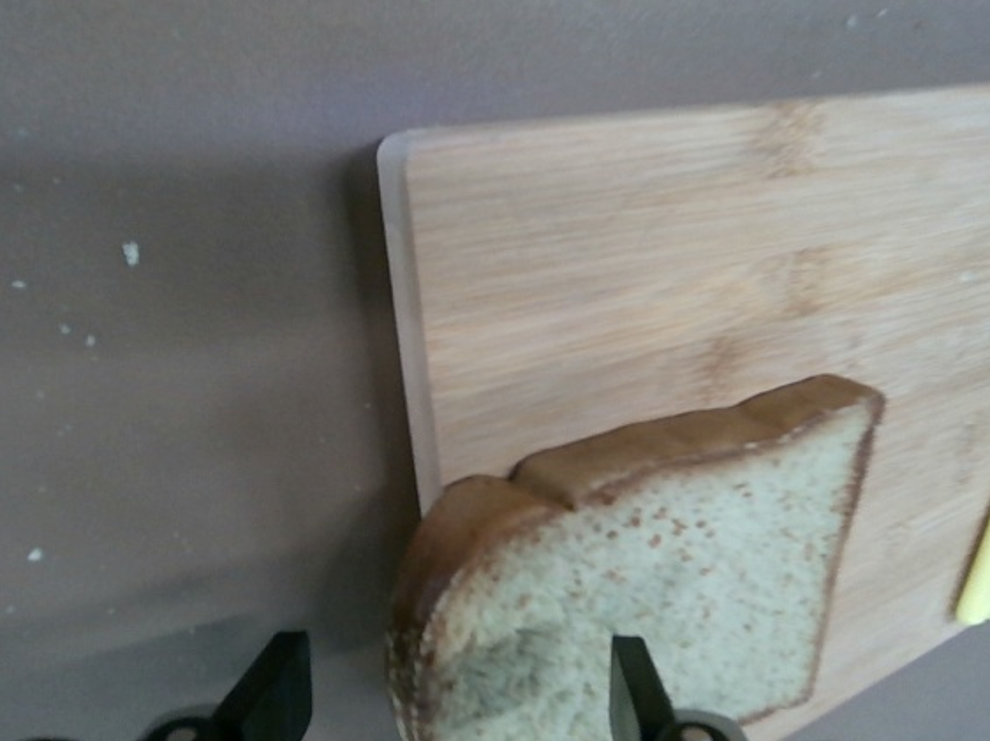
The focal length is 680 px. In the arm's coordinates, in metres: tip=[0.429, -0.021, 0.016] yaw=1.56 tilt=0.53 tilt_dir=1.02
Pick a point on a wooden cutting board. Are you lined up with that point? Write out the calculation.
Wooden cutting board: at (647, 257)
Going straight down, the gripper lands at: (465, 664)
Error right in the picture ≈ 0.052 m
Error up in the picture ≈ 0.092 m
Picture right, in the arm's axes = (cos(yaw), sin(yaw)) = (cos(1.56), sin(1.56)) = (0.011, 1.000)
Picture up, in the arm's axes = (-sin(yaw), cos(yaw)) = (-1.000, 0.011)
Move = error right × picture right + error up × picture up = 0.052 × (0.011, 1.000) + 0.092 × (-1.000, 0.011) = (-0.091, 0.053) m
Target = tip + move = (0.429, -0.021) + (-0.091, 0.053) = (0.338, 0.032) m
Length of the move = √((-0.091)² + 0.053²) = 0.105 m
Lined up (within 0.02 m)? 0.105 ≥ 0.02, so no
